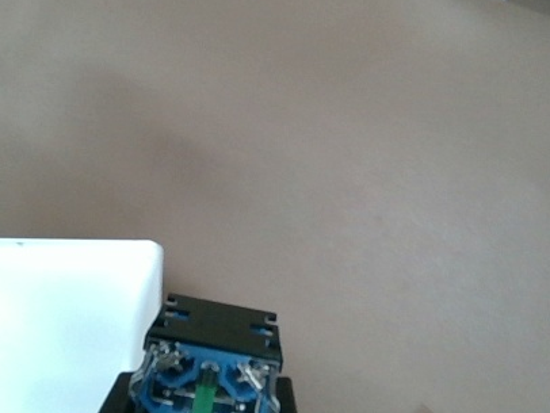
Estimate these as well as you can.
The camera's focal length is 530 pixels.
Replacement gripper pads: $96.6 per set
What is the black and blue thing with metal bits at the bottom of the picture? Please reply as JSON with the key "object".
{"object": "robot gripper"}
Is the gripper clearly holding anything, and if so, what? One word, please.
Unclear
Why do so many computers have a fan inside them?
The fan moves air over the hot parts to keep them from overheating.
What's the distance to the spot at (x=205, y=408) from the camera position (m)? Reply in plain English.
It's roughly 0.135 m from the lens.
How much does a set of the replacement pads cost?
$96.6 per set
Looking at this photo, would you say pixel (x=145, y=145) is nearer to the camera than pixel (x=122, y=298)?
no
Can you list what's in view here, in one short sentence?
I can see a black and blue gripper, a white object with a rounded corner, and a plain beige-brown surface.
